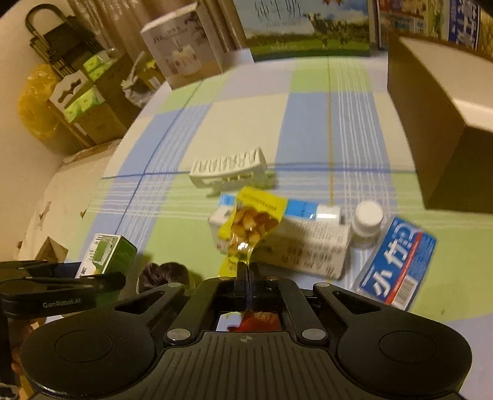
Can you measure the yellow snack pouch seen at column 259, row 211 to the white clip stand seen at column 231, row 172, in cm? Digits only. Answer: 11.7
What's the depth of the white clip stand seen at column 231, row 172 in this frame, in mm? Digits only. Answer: 245
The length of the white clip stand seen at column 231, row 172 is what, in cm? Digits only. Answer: 8.7
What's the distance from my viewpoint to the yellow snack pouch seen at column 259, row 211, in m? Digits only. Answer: 0.139
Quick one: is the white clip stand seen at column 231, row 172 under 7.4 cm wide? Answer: yes
